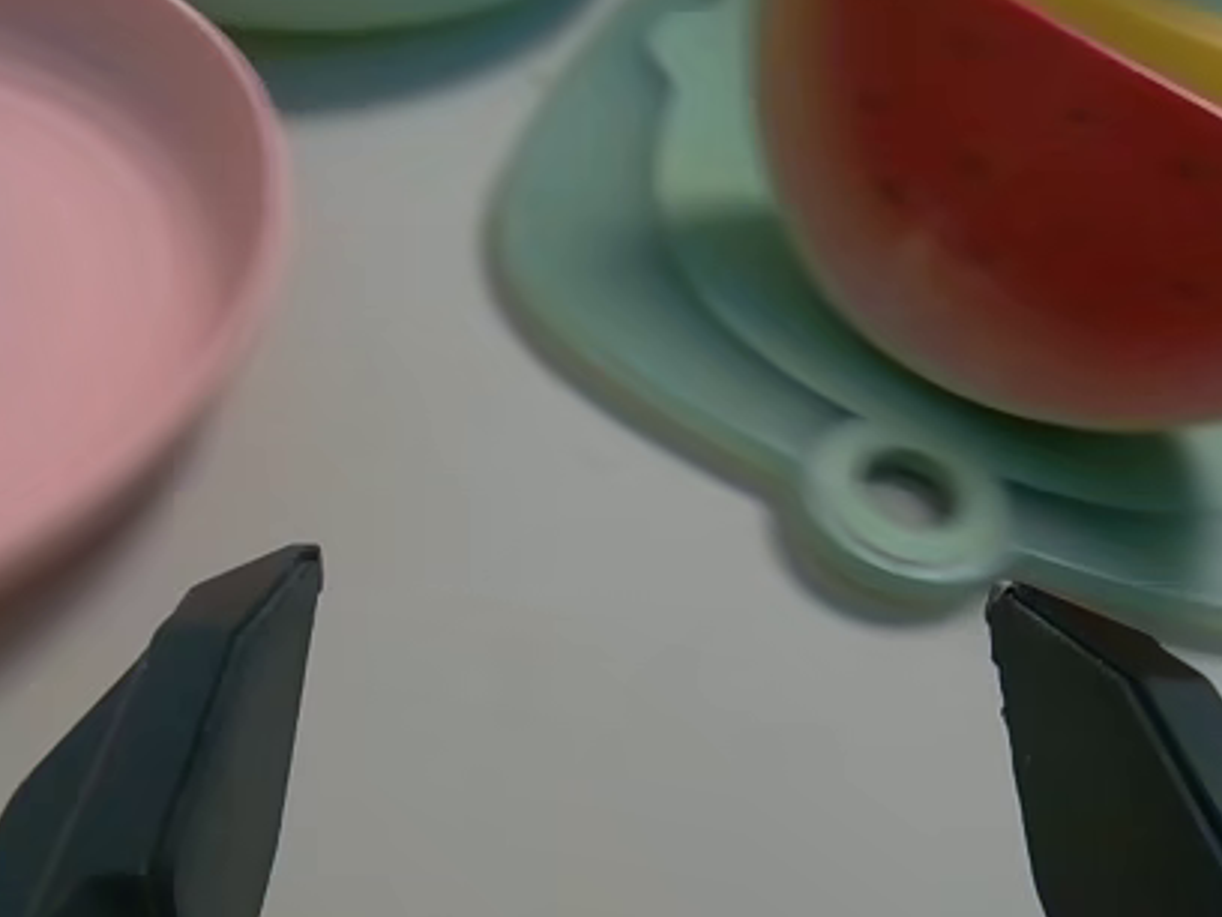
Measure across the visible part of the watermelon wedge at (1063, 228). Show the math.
Physical size ≈ 5.8 cm
Opposite edges: (971, 397), (1148, 74)
Size in pixels = √((1148 - 971)² + (397 - 74)²) = 368 px
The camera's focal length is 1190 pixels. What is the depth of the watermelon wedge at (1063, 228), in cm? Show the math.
Distance = focal length × physical size / size in pixels = 1190 × 5.8 / 368 = 18.8 cm
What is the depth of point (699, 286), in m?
0.242
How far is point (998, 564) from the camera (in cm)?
20.4
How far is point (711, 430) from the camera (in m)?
0.222
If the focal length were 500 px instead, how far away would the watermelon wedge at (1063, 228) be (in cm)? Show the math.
Distance = focal length × physical size / size in pixels = 500 × 5.8 / 368 = 7.9 cm
